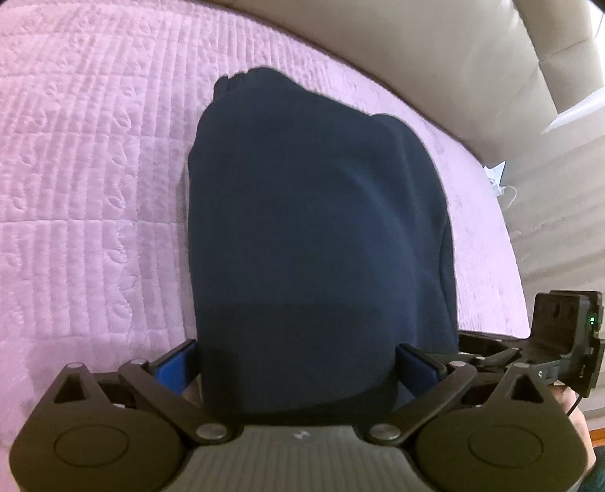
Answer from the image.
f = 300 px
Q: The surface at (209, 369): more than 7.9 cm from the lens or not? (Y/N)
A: Y
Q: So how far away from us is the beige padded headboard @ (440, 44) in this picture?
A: Approximately 35.3 cm
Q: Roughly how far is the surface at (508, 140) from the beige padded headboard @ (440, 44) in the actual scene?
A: Approximately 45.9 cm
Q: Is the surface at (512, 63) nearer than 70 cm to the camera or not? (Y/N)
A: Y
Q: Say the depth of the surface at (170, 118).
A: Approximately 17.8 cm
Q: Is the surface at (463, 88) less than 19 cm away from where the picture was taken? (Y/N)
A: N
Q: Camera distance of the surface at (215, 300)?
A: Approximately 12.2 cm
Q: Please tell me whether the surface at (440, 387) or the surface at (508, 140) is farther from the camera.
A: The surface at (508, 140)
